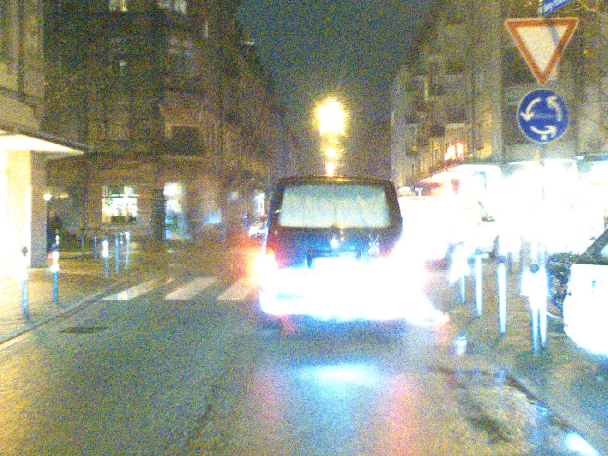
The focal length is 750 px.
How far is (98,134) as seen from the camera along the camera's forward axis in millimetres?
42372

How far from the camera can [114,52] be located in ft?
139

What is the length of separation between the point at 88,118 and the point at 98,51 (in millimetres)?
3643

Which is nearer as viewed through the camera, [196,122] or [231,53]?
[196,122]

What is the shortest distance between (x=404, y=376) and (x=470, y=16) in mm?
3997

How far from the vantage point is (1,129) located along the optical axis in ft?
51.0

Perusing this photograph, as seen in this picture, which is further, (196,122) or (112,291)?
(196,122)

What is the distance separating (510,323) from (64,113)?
3759 centimetres

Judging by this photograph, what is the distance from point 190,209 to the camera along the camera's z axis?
4379 centimetres

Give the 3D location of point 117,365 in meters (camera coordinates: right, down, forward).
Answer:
(-1.87, 1.31, 7.60)

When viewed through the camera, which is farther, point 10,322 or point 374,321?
point 10,322

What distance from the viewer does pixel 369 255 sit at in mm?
8726

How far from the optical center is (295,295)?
28.5 feet

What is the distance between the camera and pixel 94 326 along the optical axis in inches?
397

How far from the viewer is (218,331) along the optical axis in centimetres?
959

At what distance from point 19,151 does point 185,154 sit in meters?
23.1

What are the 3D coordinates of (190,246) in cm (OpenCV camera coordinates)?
(-550, 87, 3668)

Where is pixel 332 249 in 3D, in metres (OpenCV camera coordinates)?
(0.33, 0.24, 8.73)

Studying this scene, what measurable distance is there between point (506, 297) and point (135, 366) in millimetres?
4502

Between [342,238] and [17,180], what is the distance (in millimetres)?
13467

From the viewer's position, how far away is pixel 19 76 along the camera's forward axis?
1920 cm

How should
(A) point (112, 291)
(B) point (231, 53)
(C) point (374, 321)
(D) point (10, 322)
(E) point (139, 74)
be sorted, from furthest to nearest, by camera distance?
1. (B) point (231, 53)
2. (E) point (139, 74)
3. (A) point (112, 291)
4. (D) point (10, 322)
5. (C) point (374, 321)

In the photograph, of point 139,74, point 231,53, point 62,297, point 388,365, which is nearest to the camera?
point 388,365
